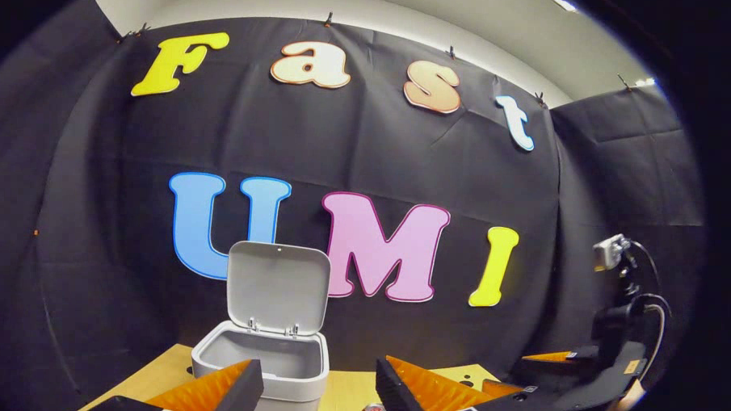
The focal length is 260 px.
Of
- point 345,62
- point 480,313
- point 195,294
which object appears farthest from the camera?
point 480,313

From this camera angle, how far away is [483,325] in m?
0.775

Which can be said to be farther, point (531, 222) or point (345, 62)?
point (531, 222)

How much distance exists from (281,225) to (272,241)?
53mm

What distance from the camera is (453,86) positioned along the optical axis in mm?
767

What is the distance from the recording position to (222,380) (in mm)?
85

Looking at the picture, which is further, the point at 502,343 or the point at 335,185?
the point at 502,343

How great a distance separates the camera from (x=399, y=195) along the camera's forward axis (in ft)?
2.281

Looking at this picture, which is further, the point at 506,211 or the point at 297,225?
the point at 506,211

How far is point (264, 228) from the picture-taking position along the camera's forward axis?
61.4 centimetres

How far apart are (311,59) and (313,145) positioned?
0.325 meters

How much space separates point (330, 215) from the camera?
2.147 ft

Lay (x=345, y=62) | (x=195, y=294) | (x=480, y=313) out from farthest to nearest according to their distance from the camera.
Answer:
(x=480, y=313), (x=345, y=62), (x=195, y=294)

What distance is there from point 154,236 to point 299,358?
54.6 centimetres

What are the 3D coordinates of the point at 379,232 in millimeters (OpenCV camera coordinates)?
(37, 79, 677)

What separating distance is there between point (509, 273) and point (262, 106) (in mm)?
971

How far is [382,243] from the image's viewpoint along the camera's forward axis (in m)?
0.680

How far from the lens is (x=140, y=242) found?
529 mm

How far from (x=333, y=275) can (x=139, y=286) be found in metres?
0.621

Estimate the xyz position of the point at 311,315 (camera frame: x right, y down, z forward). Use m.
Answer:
(-0.099, 0.238, 0.445)

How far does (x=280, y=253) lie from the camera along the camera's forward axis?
0.438 m

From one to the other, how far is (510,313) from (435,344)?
0.336 m

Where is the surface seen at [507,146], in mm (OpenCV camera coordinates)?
(492, -243, 773)
